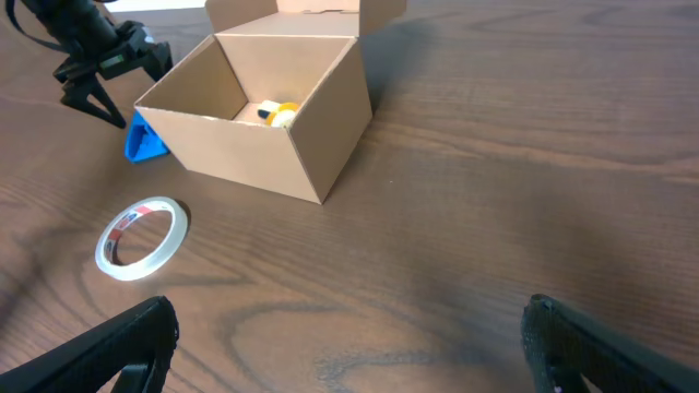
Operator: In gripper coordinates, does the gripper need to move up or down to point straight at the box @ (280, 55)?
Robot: up
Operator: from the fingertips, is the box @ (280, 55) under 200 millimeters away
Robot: nope
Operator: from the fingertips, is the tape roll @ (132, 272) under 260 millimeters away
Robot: nope
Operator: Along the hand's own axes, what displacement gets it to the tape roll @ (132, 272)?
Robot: left by 208 millimeters, down by 138 millimeters and forward by 205 millimeters
